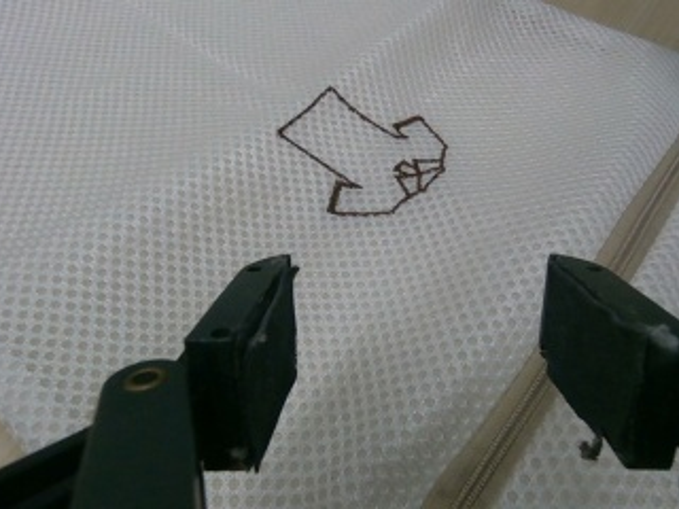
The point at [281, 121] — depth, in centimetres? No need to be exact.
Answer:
19 cm
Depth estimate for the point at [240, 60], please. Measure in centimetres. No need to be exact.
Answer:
22 cm
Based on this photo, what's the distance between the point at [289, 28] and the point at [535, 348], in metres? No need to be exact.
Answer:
0.19 m
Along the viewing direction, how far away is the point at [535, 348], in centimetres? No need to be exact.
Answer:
14 cm
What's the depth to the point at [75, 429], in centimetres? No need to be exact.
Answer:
13 cm
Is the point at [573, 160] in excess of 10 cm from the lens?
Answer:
yes
